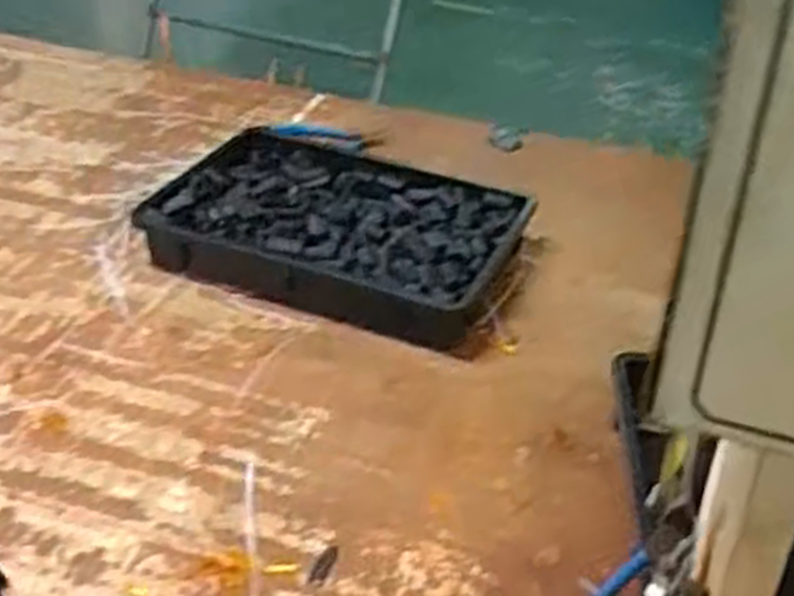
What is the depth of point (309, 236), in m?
1.02
